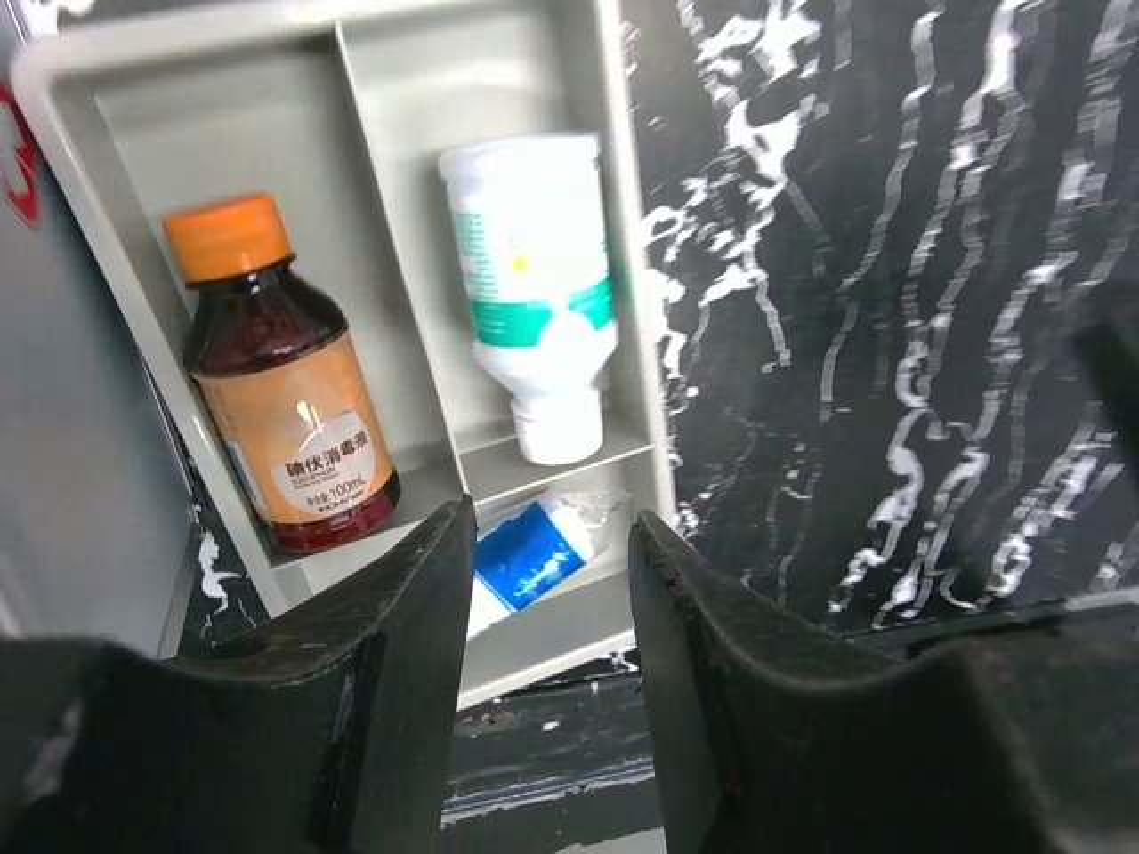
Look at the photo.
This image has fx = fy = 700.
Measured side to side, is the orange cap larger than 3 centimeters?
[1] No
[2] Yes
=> [1]
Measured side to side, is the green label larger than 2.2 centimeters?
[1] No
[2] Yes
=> [2]
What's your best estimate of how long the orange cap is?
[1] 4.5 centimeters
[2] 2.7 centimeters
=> [2]
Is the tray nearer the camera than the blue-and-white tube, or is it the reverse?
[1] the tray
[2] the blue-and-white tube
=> [1]
